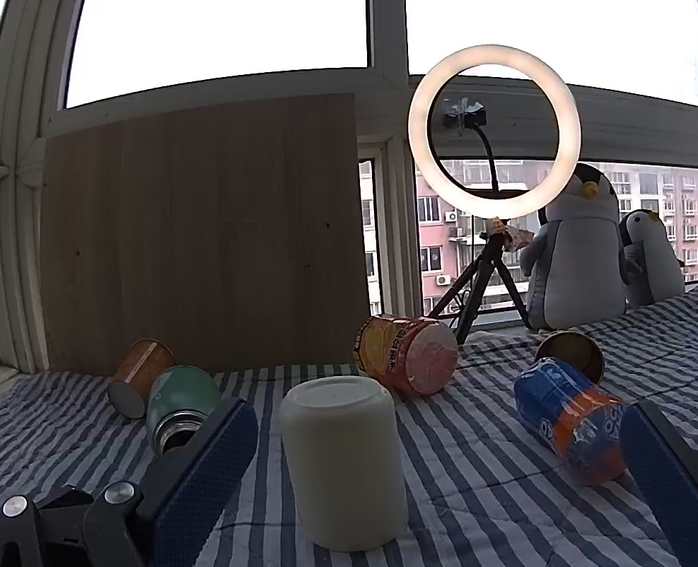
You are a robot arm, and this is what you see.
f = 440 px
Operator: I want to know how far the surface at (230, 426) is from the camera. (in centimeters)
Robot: 9.5
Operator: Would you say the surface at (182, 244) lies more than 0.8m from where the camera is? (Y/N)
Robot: N.
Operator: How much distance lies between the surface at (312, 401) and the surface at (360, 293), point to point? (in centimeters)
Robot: 39.4
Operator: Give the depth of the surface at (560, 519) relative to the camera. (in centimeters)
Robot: 22.5
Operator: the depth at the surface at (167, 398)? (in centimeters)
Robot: 34.4
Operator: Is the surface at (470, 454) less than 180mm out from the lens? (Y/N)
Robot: N.
